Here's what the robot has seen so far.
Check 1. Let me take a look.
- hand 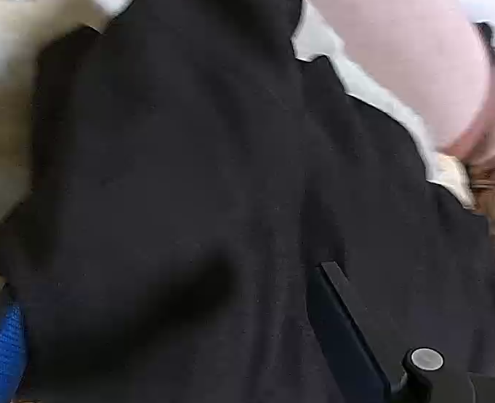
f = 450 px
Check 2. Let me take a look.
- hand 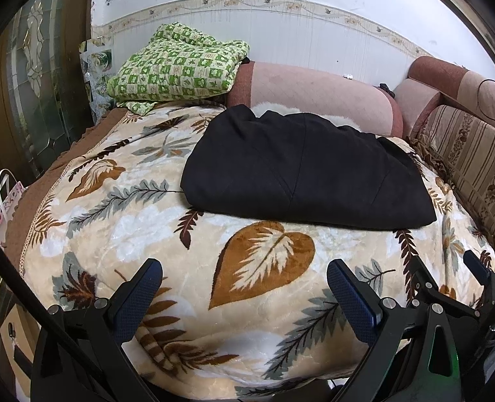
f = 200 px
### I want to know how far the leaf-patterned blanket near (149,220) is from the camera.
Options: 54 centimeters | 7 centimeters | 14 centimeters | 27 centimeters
27 centimeters

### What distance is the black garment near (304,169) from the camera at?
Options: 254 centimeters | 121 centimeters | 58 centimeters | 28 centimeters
28 centimeters

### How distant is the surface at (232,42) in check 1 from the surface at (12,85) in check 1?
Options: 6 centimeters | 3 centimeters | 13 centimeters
13 centimeters

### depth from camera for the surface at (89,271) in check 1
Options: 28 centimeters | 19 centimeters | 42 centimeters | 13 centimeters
13 centimeters

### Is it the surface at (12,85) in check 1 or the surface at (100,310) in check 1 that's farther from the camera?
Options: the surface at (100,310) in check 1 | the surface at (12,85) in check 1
the surface at (12,85) in check 1

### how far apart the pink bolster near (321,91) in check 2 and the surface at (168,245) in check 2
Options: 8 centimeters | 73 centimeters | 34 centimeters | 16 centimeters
73 centimeters

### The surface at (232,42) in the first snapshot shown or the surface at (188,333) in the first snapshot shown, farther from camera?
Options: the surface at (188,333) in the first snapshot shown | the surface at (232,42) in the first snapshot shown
the surface at (232,42) in the first snapshot shown

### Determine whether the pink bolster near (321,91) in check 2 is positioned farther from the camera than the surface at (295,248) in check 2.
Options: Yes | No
Yes

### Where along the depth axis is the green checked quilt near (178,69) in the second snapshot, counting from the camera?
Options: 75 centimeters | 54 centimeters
54 centimeters

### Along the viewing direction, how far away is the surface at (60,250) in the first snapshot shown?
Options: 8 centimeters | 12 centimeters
12 centimeters

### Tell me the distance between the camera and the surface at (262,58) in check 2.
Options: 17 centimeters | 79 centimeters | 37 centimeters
79 centimeters

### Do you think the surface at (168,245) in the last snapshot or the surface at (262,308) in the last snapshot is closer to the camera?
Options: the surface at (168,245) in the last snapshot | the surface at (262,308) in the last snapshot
the surface at (262,308) in the last snapshot

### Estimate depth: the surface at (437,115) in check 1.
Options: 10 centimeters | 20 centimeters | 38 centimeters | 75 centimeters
75 centimeters

